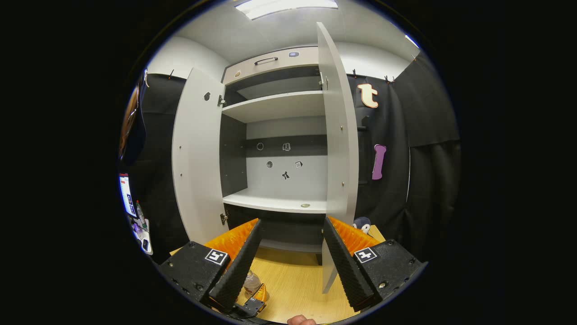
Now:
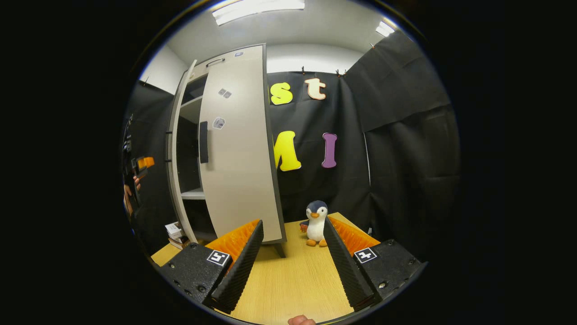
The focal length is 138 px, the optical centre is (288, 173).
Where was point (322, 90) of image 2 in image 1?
[374, 98]
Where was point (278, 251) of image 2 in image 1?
[318, 259]
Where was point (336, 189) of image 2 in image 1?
[377, 201]
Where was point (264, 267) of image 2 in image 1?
[302, 273]
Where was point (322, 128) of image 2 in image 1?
[375, 139]
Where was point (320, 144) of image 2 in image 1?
[371, 155]
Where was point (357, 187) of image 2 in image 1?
[395, 201]
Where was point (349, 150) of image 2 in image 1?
[395, 164]
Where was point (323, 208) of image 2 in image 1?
[367, 225]
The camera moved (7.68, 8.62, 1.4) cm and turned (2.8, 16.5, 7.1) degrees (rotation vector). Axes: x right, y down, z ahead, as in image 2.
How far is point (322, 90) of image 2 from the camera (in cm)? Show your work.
Same point in image 1: (374, 98)
Lens distortion: too large to triangulate
Estimated depth: about 94.9 cm
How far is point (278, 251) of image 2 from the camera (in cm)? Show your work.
Same point in image 1: (318, 259)
Lens distortion: too large to triangulate
Estimated depth: about 43.2 cm
